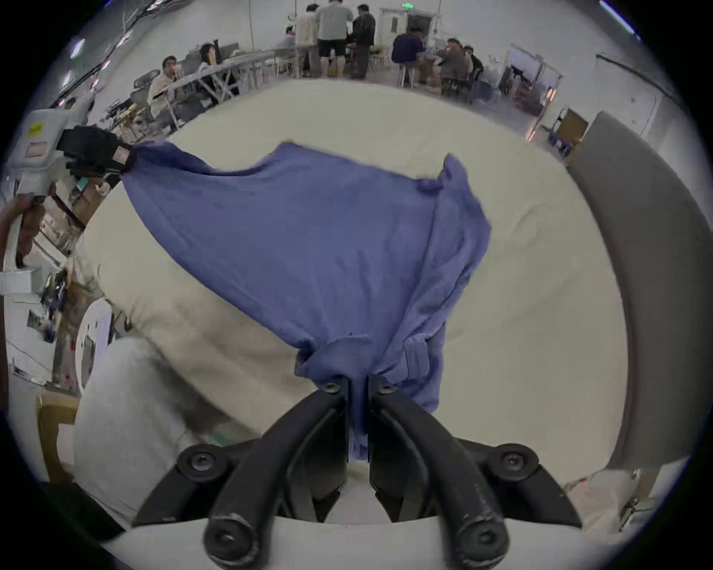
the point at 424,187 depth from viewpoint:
32.3 cm
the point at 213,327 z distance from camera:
25.6 cm
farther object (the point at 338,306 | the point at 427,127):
the point at 427,127
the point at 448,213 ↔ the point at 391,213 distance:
8.1 cm
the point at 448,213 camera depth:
26.5 cm
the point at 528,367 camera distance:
24.6 cm
